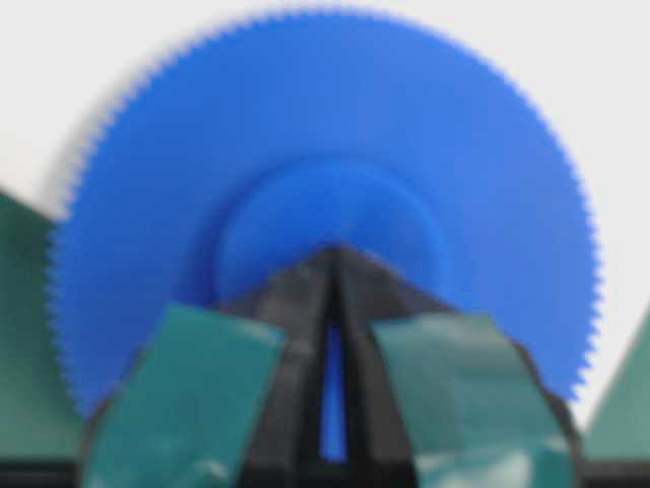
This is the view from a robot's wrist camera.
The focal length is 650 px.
The scene depth at the spot at pixel x=362, y=220 is 15.4 cm.
Taking depth into account, the spot at pixel x=362, y=220 and the spot at pixel x=244, y=31 are 5.3 cm apart.
Looking through the camera, the spot at pixel x=518, y=115 is about 15.7 cm away.
The distance from the camera to the spot at pixel x=392, y=126 comes out to 15.6 cm.
